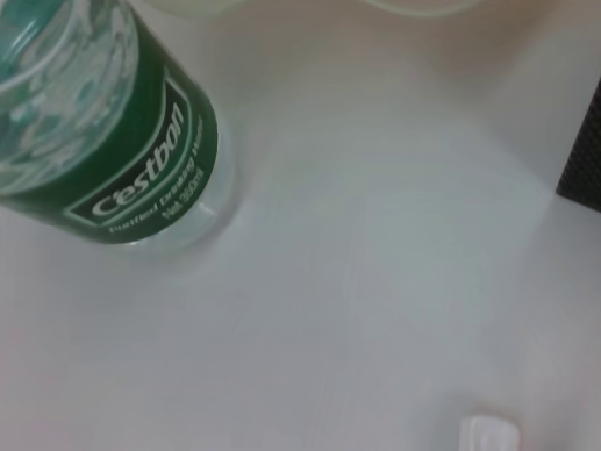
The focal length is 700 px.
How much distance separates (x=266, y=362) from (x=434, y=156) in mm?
82

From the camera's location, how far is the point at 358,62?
23.4 centimetres

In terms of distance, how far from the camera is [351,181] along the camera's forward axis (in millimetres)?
224

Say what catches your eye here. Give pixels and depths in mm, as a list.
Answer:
- bottle (94, 126): 150 mm

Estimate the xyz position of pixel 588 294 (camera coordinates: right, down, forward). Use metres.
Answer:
(0.081, 0.019, 0.200)

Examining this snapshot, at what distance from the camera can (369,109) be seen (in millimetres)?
229

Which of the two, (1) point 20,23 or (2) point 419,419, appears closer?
(1) point 20,23

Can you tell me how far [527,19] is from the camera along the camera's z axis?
0.736 ft

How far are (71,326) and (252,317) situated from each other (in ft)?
0.20

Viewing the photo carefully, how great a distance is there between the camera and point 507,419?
0.646 ft

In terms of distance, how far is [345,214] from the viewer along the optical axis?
222 millimetres

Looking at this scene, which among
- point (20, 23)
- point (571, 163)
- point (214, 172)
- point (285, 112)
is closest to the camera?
point (20, 23)

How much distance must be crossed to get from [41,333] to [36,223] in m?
0.04

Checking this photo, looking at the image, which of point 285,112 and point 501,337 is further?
point 285,112

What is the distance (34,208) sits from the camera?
0.545 feet

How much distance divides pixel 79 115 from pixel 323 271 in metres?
0.10

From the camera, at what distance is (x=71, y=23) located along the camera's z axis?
137 mm

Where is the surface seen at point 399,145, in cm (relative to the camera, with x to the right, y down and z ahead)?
(3.1, -2.5, 22.3)
